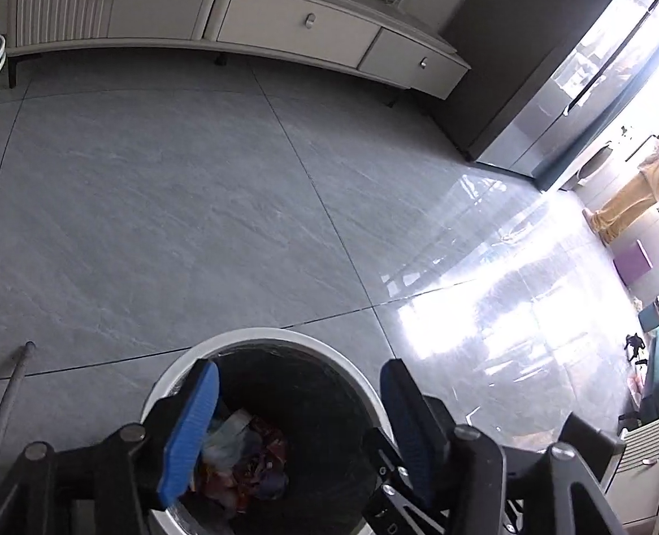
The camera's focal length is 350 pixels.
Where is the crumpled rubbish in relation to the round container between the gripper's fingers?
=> The crumpled rubbish is inside the round container.
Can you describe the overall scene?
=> A black gripper with blue on one of its fingers is held over an open round bin on a glossy grey tiled floor. A long pale cabinet stands along the far side, with a tall dark unit beside it. Bright light reflects off the floor on the right, where part of a person in tan trousers is visible.
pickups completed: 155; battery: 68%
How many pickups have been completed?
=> 155 pickups
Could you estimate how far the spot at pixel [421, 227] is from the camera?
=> Around 103.8cm.
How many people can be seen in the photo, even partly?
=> One person is partly visible.
